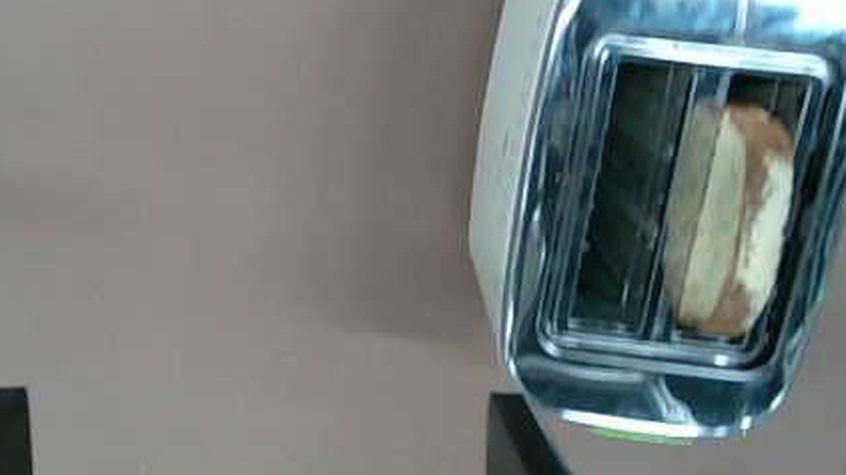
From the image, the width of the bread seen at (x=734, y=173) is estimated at 51 mm.
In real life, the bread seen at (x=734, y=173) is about 107 mm long.
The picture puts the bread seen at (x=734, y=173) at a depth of 335 mm.
